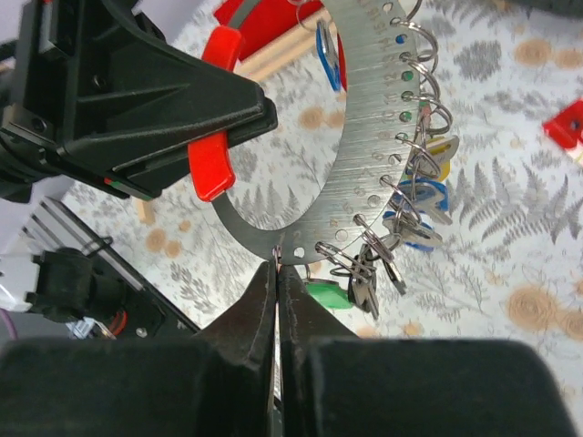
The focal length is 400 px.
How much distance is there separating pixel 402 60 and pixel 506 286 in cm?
35.5

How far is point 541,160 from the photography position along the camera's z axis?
44.4 cm

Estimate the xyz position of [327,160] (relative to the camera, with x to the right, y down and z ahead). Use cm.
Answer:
(4.9, -8.0, 54.6)

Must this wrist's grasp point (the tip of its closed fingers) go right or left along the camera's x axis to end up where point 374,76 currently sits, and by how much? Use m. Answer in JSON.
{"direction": "right", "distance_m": 0.035}

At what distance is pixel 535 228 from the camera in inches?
16.68

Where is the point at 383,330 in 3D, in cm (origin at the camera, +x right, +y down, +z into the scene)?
(10.4, 12.7, 44.4)

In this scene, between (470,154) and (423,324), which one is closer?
(423,324)

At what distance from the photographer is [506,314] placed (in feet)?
1.331

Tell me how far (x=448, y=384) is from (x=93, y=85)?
7.38 inches

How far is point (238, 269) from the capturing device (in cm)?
54.0

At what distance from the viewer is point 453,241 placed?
1.473 feet

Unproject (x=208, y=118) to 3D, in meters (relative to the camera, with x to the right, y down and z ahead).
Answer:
(-0.033, -0.039, 0.154)

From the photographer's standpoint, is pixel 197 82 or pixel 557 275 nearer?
pixel 197 82

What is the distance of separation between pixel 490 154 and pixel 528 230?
0.100 metres

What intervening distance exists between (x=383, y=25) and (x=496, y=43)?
46.4 centimetres

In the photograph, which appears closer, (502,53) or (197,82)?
(197,82)

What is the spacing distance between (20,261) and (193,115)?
0.416m

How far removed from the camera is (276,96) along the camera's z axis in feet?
2.032

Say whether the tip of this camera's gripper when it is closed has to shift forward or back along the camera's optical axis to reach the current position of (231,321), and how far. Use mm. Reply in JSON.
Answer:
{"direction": "back", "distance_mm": 61}

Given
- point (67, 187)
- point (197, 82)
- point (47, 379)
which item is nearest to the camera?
point (47, 379)

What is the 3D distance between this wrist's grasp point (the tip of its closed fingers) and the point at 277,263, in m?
0.010

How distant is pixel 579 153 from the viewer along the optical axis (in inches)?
16.91

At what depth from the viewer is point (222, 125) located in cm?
15.5

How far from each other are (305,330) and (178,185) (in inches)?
23.04

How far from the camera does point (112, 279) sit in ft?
1.868

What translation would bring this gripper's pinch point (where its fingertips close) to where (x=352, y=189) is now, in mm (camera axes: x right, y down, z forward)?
(26, -30, -11)

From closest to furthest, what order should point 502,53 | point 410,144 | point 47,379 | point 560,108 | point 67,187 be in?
point 47,379 → point 410,144 → point 560,108 → point 502,53 → point 67,187
